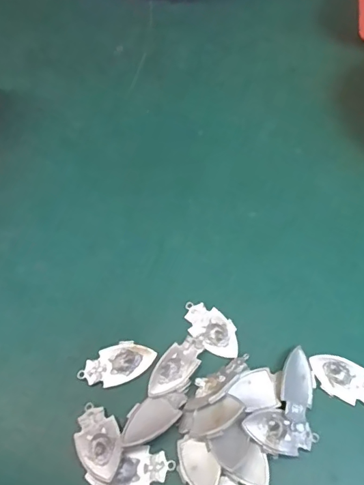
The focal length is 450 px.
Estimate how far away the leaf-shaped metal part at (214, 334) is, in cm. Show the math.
Edges: (186, 309), (238, 351)
Real size: about 4.5 cm
Apparent size = sqrt((238 - 186)^2 + (351 - 309)^2) = 67 px
Depth = focal length * real size / apparent size = 450 * 4.5 / 67 = 30.2 cm
